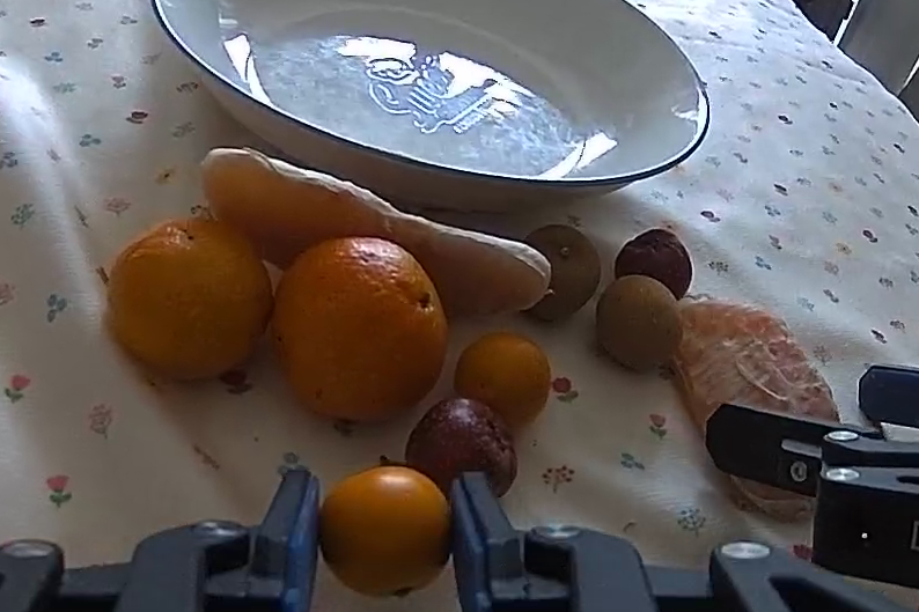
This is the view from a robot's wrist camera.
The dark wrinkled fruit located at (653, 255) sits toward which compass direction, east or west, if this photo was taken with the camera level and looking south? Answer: West
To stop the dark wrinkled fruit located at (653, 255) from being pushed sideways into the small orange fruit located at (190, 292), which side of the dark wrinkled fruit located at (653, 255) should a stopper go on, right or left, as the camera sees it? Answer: Left
